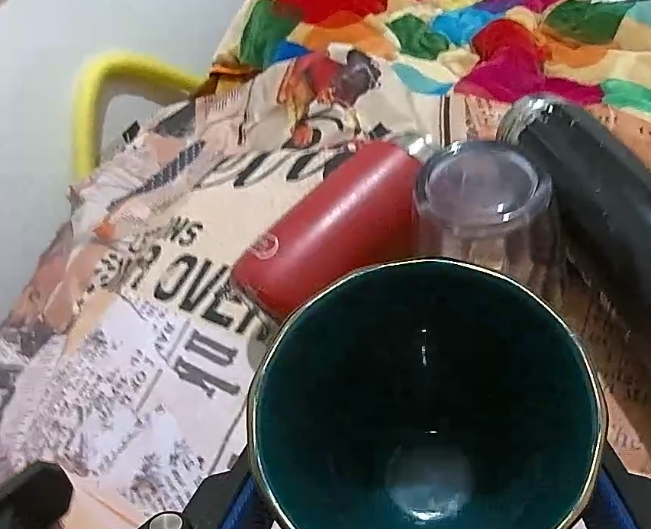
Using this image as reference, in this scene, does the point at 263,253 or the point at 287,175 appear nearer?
the point at 263,253

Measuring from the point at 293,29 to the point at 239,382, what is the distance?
0.569 meters

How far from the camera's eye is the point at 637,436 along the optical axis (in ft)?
0.525

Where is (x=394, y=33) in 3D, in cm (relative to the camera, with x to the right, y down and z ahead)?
(8.9, -35.1, 64.9)

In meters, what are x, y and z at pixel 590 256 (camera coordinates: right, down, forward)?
(0.114, -0.005, 0.182)

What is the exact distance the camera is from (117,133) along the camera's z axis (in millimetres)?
1327

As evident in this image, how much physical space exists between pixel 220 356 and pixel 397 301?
185 millimetres

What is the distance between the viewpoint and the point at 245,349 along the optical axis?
10.58 inches

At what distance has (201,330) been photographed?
0.293m

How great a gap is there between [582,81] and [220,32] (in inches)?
56.02

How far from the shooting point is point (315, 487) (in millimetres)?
102

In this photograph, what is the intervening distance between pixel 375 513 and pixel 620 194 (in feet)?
0.525

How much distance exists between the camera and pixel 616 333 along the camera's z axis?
193 mm

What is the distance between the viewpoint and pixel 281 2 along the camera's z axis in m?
0.685

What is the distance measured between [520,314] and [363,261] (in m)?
0.128

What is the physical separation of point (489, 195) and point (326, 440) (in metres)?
0.107

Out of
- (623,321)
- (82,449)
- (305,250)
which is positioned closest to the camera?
(623,321)

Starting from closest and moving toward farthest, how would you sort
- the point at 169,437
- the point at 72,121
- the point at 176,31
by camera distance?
1. the point at 169,437
2. the point at 72,121
3. the point at 176,31

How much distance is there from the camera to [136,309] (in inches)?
13.04

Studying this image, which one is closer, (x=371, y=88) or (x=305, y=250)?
(x=305, y=250)

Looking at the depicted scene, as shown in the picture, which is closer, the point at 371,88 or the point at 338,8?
the point at 371,88

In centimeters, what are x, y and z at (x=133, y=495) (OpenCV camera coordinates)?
(-11.7, 12.6, 23.4)

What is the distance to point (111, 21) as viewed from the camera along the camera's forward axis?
3.868ft
